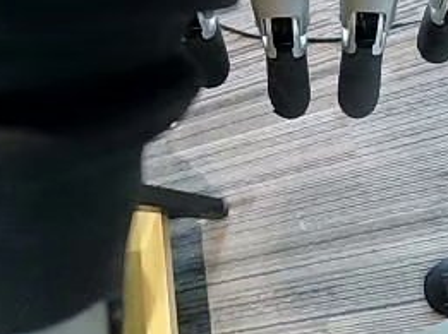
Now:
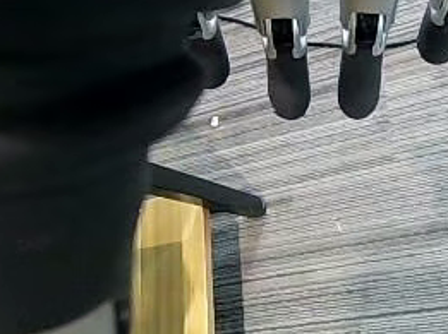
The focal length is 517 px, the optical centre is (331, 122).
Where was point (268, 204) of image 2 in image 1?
[230, 205]
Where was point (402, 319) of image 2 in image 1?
[368, 315]
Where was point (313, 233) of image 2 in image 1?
[276, 233]
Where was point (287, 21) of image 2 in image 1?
on the gripper
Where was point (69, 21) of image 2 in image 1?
on the gripper
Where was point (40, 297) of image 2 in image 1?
on the gripper
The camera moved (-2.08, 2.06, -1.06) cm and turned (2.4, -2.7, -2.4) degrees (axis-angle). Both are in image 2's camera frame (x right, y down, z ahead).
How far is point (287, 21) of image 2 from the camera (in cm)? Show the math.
Same point in image 1: it moves with the camera, so can't triangulate
Depth by eye ≈ 13.8 cm
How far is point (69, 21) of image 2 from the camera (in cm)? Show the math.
Same point in image 1: it moves with the camera, so can't triangulate
Depth by eye ≈ 4.1 cm
